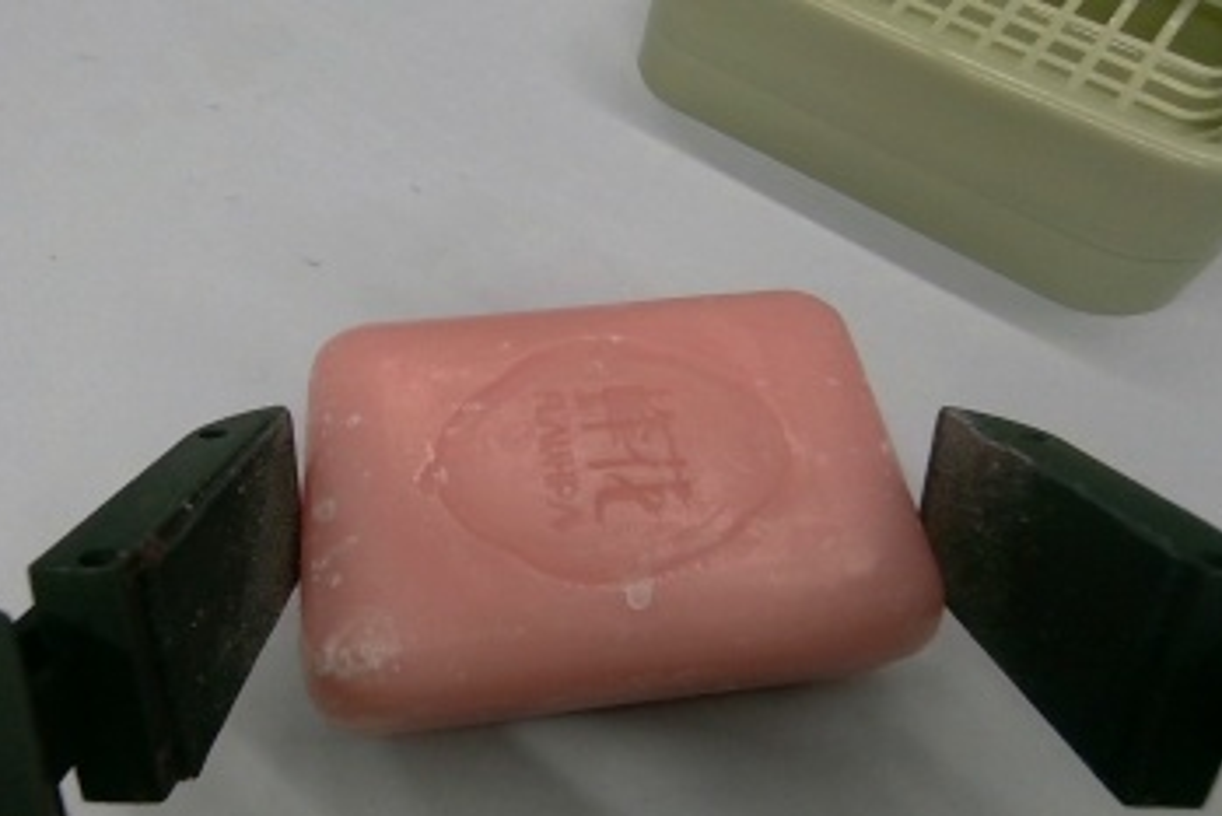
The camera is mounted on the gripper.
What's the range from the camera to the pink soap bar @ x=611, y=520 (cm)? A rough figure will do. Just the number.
9
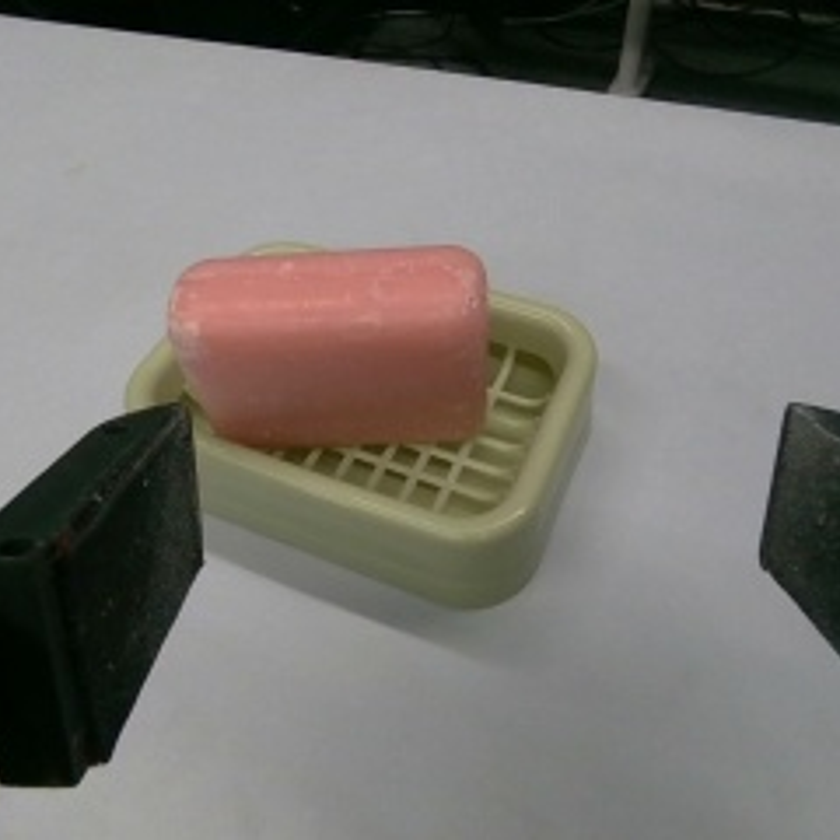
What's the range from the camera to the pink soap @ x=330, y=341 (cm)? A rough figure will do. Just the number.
18
